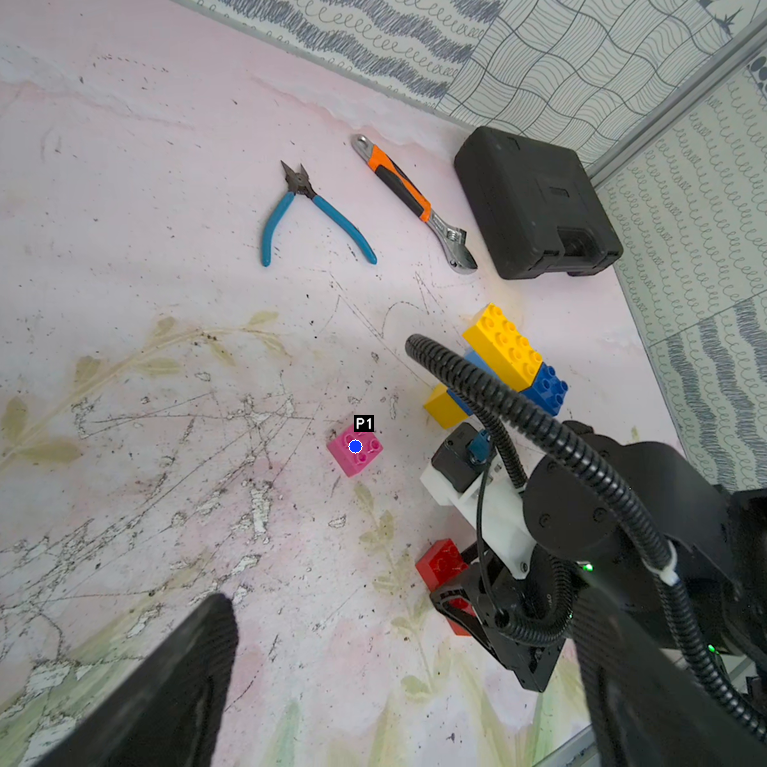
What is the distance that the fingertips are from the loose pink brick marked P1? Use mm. 253
